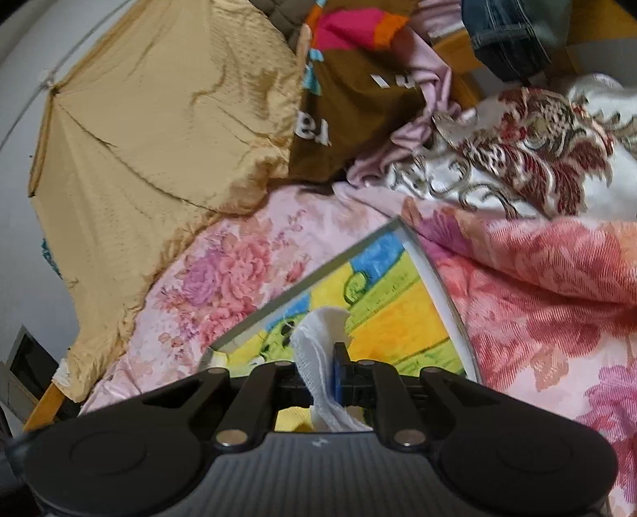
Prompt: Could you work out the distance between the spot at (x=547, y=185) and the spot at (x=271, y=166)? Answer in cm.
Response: about 54.7 cm

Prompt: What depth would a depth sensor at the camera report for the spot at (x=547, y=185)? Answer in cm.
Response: about 16.8 cm

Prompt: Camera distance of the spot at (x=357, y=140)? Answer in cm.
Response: about 44.3 cm

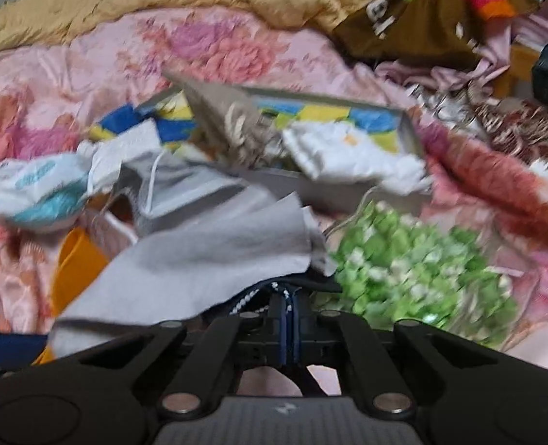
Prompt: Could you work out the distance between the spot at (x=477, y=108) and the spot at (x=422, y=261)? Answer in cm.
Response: about 34.7 cm

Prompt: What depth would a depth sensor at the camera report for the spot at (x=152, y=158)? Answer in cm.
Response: about 21.2 cm

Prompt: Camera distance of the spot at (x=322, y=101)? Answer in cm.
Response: about 51.5 cm

